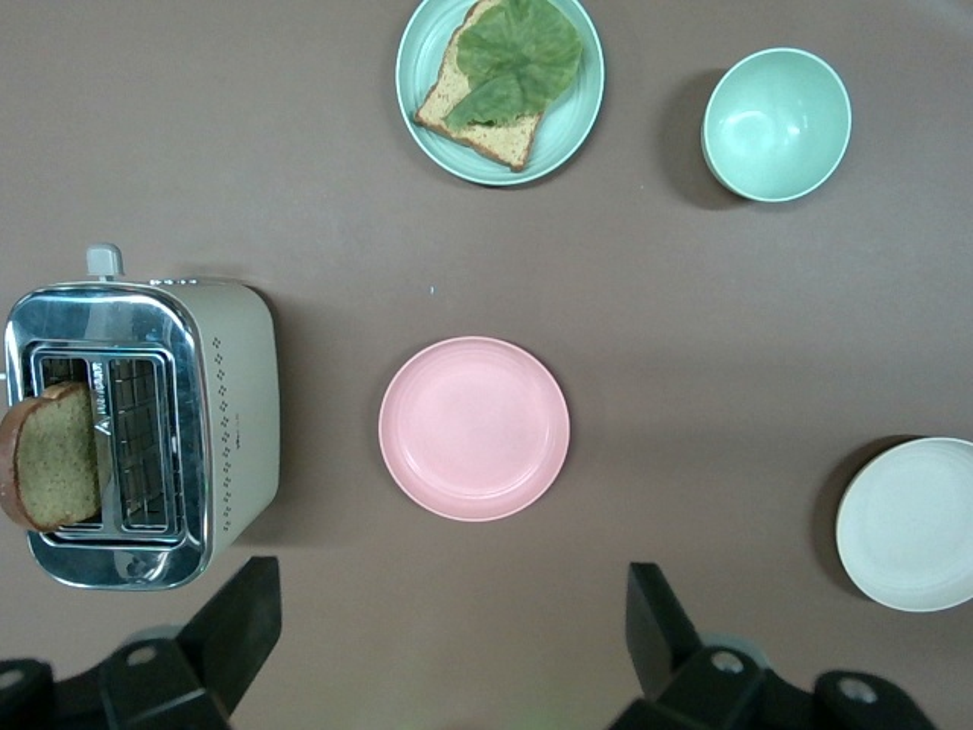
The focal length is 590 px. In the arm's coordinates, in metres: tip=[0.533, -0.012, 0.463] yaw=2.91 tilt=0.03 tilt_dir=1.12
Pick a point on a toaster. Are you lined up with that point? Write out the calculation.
Toaster: at (174, 356)
Where the gripper would land: (485, 377)
Error right in the image ~ -0.232 m
Error up in the image ~ 0.044 m
Image right, in the arm's axes = (cos(yaw), sin(yaw)) = (cos(2.91), sin(2.91)) = (-0.973, 0.230)
Image up, in the arm's axes = (-sin(yaw), cos(yaw)) = (-0.230, -0.973)
Move = error right * image right + error up * image up = -0.232 * (-0.973, 0.230) + 0.044 * (-0.230, -0.973) = (0.216, -0.096) m
New position = tip + move = (0.533, -0.012) + (0.216, -0.096) = (0.749, -0.108) m
Distance to move = sqrt(0.216**2 + (-0.096)**2) = 0.236 m
Lined up (within 0.02 m)? 0.236 >= 0.02, so no
